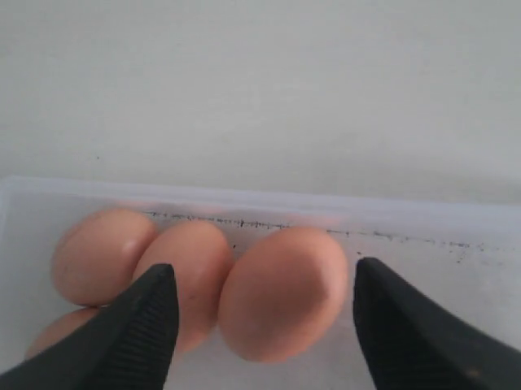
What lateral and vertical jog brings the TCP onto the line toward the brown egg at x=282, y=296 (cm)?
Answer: right by 0.7 cm, then down by 1.6 cm
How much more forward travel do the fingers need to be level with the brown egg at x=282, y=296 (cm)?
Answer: ~1.9 cm
